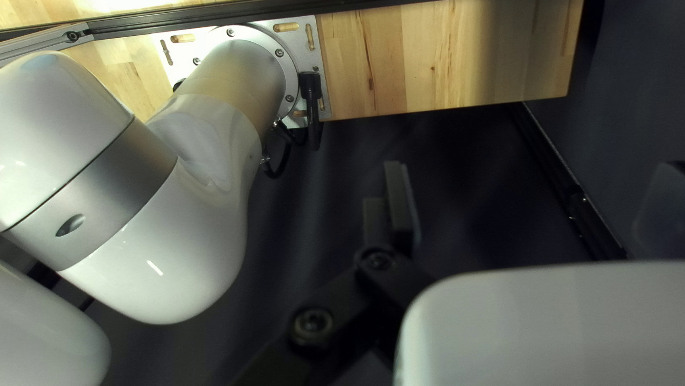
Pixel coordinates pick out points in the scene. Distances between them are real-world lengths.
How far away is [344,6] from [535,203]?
44.7 cm

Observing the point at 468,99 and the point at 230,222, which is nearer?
the point at 230,222

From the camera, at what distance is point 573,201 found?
623 millimetres

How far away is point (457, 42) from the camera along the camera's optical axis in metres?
0.466

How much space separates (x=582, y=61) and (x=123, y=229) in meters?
0.622

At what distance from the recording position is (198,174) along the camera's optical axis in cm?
27.7

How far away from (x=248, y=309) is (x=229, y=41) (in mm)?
370

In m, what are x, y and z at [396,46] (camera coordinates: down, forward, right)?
(-0.166, 0.472, 0.061)

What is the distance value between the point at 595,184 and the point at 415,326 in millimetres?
627

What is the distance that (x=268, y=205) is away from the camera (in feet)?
2.535

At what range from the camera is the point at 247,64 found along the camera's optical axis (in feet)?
1.331

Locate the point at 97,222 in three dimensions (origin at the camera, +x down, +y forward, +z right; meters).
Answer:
(0.016, 0.236, -0.135)

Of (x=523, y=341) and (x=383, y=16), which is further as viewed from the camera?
(x=383, y=16)

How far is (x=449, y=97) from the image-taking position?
0.509m

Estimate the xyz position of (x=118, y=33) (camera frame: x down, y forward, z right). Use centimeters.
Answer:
(-17.7, 46.9, -24.8)

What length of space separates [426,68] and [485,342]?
46.0 centimetres

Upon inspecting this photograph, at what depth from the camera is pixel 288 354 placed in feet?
0.295

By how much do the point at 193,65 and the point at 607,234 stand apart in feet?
1.874

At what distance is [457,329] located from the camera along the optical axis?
69 millimetres

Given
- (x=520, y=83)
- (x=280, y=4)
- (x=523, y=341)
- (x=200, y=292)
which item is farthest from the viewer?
(x=520, y=83)

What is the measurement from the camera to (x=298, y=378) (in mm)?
85

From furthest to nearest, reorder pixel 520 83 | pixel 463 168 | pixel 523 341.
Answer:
pixel 463 168 > pixel 520 83 > pixel 523 341

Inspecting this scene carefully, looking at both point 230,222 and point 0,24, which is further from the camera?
point 0,24
